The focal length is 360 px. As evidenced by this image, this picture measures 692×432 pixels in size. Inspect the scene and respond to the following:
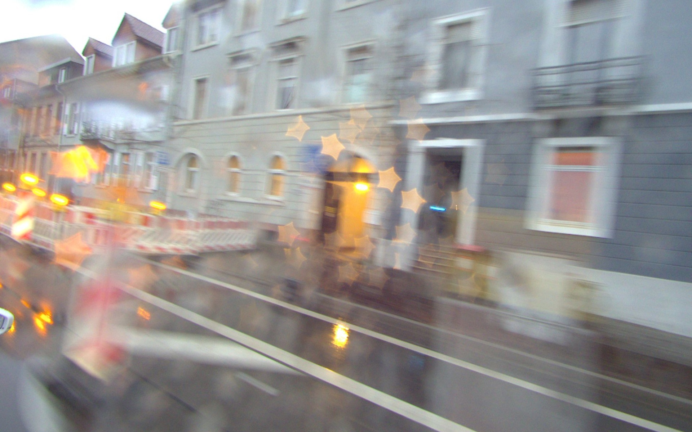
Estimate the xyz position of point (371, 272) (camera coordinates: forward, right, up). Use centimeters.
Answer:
(745, 50, -95)

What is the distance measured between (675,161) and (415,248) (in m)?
6.51

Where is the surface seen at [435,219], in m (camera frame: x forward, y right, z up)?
(12.14, 3.00, 0.19)

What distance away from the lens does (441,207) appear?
473 inches

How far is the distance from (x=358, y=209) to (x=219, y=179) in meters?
6.53

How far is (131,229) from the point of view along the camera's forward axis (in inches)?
112

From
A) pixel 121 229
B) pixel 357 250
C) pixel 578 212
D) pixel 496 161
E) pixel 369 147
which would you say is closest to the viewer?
pixel 121 229

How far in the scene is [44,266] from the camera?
7765 millimetres

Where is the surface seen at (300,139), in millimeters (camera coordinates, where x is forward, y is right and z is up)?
(13815, -1848, 3224)

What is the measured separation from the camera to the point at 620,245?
8.26 m

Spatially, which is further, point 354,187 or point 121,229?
point 354,187

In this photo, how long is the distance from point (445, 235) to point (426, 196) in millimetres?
1406

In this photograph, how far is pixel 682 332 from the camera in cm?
758

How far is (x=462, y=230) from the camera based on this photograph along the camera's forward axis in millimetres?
10301

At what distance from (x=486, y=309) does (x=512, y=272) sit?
802mm

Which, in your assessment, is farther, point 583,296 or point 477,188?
point 477,188

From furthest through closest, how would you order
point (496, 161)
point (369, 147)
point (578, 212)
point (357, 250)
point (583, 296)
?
point (357, 250), point (369, 147), point (496, 161), point (578, 212), point (583, 296)

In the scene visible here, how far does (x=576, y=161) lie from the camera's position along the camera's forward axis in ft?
29.7

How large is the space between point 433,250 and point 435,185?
212 centimetres

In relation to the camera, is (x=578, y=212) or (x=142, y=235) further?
(x=578, y=212)

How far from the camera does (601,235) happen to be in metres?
8.50

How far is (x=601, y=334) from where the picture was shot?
558 cm

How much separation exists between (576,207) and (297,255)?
9096 millimetres
